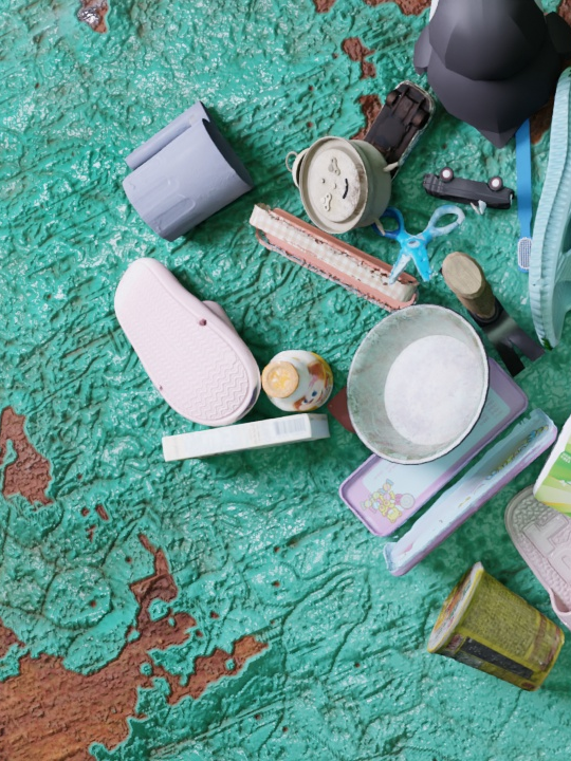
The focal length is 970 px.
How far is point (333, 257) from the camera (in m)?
0.95
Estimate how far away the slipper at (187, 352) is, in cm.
98.2
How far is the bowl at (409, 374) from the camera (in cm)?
94.2
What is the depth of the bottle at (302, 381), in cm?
95.7
